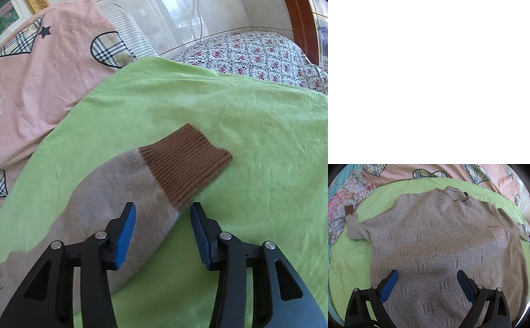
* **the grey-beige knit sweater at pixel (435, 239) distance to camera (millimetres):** 154
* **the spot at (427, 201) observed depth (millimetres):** 199
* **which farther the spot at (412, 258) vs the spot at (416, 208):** spot at (416, 208)
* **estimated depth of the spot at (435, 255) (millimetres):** 128
